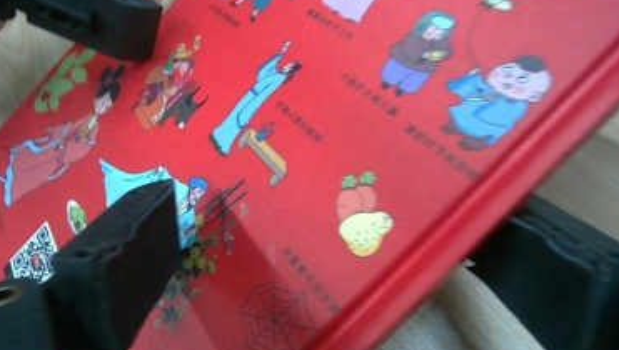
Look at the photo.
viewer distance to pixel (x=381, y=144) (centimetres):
8
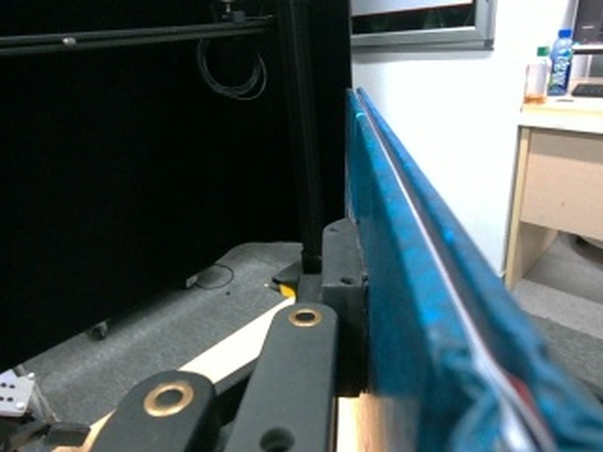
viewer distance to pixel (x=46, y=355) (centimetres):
163
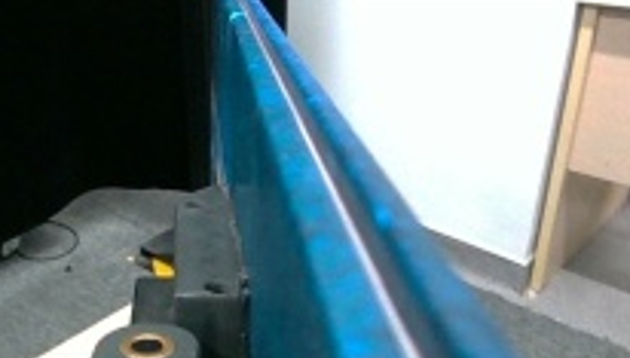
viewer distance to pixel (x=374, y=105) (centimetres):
174
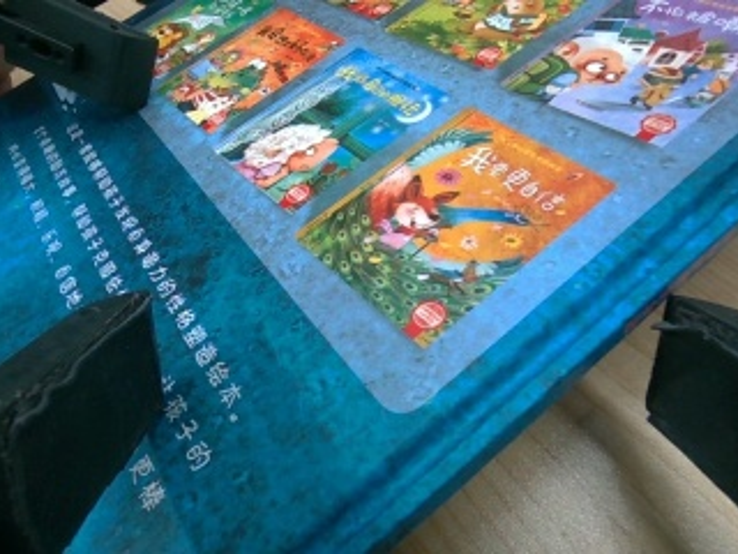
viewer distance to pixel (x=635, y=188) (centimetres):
10
